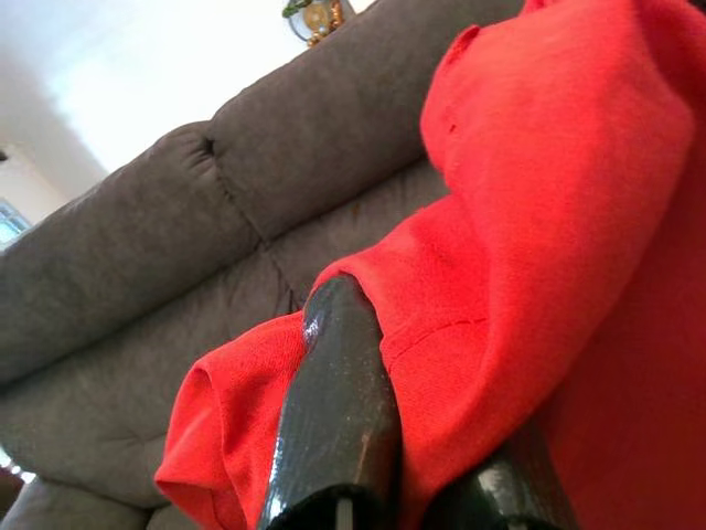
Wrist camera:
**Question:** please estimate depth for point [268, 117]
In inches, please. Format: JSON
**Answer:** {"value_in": 23.8}

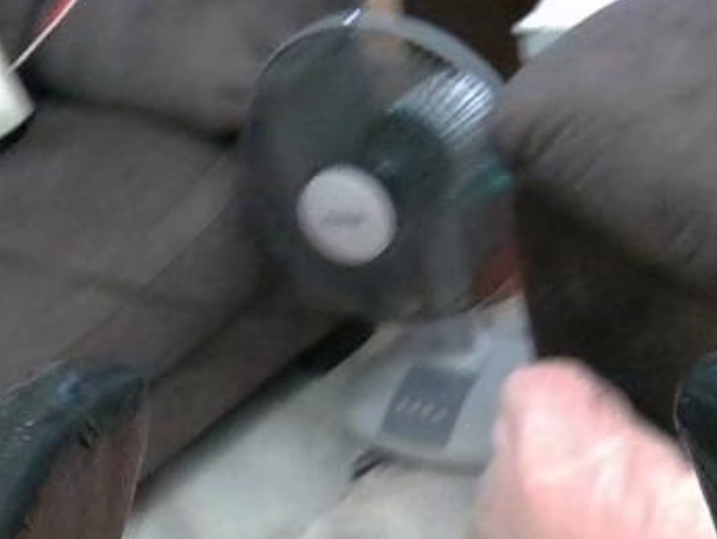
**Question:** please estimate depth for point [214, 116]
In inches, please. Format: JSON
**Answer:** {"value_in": 38.8}

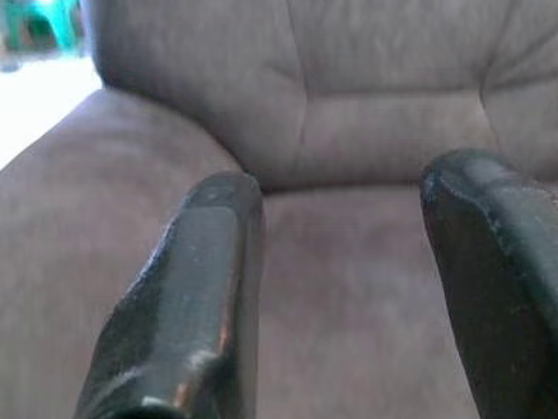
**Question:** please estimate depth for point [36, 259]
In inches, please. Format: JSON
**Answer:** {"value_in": 18.1}

